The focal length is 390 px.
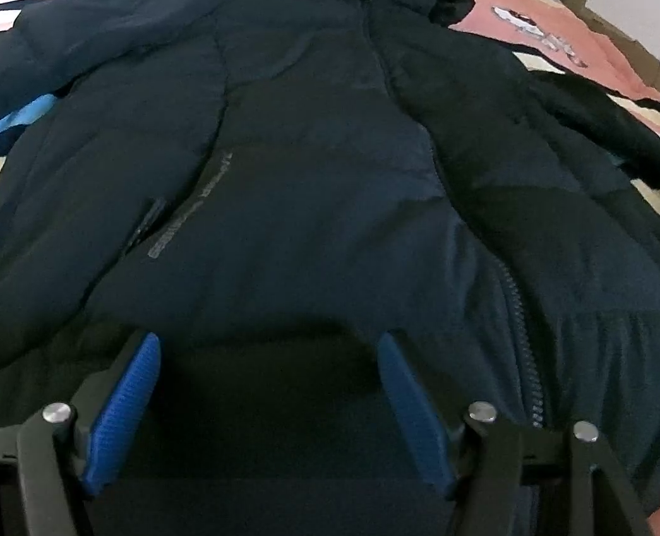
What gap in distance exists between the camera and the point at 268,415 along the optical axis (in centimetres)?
10.7

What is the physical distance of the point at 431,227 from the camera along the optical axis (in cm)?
17.5

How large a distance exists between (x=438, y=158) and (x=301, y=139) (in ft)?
0.33

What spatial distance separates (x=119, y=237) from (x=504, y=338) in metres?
0.16

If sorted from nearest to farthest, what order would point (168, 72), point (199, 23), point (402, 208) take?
point (402, 208) → point (168, 72) → point (199, 23)

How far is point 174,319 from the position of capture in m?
0.12

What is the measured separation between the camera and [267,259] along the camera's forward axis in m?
0.14

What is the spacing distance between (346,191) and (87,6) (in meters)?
0.30

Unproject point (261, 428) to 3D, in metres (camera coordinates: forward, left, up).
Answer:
(0.104, 0.018, -0.047)

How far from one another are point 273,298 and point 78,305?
0.234 ft

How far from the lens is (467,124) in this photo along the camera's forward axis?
286mm

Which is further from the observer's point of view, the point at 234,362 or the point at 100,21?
the point at 100,21

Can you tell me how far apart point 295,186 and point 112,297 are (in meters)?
0.09

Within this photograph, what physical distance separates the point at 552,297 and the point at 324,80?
0.733ft

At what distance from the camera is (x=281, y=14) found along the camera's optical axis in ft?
1.09

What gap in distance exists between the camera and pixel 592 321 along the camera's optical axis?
0.522 feet

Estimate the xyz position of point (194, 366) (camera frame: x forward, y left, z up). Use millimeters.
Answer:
(112, 41, -31)

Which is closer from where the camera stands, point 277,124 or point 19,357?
point 19,357

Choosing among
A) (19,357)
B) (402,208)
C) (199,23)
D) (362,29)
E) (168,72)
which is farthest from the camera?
(362,29)

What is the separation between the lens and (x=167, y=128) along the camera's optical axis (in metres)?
0.19

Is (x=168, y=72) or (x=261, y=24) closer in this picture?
(x=168, y=72)

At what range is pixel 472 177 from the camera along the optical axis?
236mm

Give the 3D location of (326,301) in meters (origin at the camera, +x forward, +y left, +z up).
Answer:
(0.133, 0.001, -0.011)
